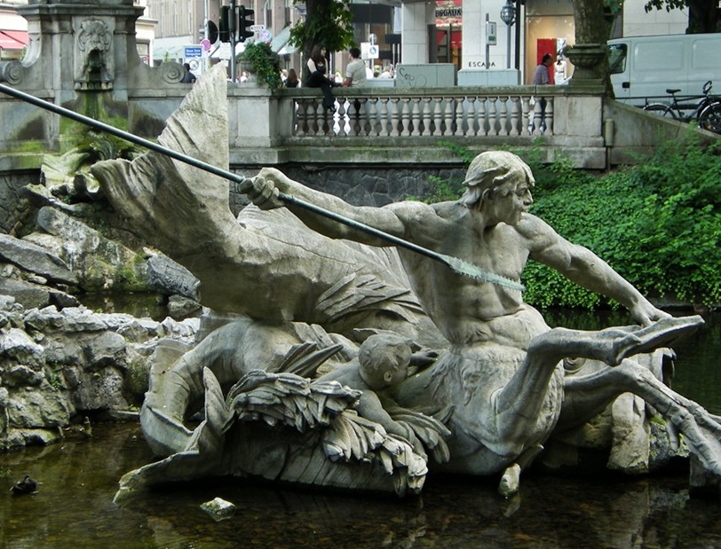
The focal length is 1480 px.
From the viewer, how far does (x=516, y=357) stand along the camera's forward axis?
816 cm

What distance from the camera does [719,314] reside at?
53.3ft

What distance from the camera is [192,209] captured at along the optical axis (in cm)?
791

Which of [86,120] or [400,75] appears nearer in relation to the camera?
[86,120]

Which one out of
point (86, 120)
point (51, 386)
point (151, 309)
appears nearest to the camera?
point (86, 120)

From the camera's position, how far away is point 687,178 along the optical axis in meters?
18.1

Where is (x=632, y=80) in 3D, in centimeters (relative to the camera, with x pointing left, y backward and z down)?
(-505, -2746, -361)

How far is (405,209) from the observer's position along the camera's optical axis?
26.5 ft

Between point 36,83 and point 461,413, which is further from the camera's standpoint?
point 36,83

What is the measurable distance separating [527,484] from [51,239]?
10875mm

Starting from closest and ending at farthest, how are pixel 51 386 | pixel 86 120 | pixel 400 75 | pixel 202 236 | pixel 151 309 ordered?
pixel 86 120 → pixel 202 236 → pixel 51 386 → pixel 151 309 → pixel 400 75

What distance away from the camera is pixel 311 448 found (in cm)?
814

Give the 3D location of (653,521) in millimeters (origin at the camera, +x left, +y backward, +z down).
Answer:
(-1510, -7605, 1274)

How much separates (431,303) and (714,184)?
10293 millimetres

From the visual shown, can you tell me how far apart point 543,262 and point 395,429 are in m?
1.34

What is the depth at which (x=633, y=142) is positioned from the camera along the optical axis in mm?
19502

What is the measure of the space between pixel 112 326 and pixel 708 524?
15.2 ft

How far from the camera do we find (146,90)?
847 inches

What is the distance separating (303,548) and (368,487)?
92 cm

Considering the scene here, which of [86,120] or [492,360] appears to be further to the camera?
[492,360]

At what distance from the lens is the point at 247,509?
7.85 metres

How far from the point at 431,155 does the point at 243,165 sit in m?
2.68

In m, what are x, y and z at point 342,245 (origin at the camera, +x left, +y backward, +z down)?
(0.11, -9.10, -0.18)
